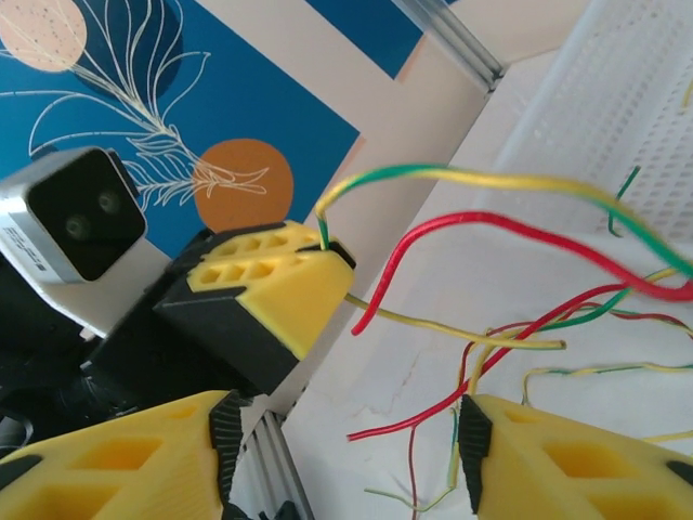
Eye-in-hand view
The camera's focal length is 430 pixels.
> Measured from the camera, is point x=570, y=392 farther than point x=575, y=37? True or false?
false
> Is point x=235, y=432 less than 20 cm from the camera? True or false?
true
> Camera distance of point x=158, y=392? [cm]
about 16.5 cm
